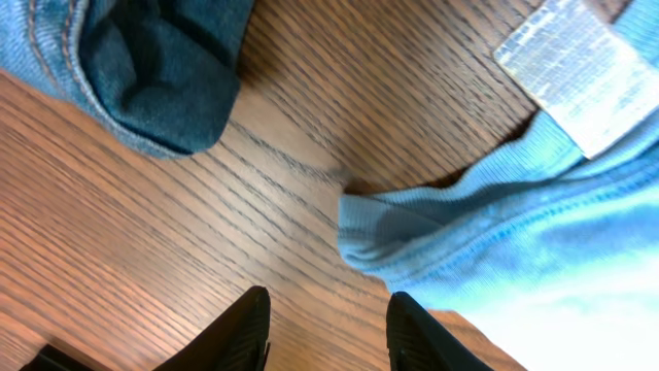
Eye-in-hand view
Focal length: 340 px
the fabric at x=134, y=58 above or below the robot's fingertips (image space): above
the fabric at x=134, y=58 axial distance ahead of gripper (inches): 0.5
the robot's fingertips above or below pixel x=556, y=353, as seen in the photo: above
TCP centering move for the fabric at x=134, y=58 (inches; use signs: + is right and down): (-1.8, -2.6)
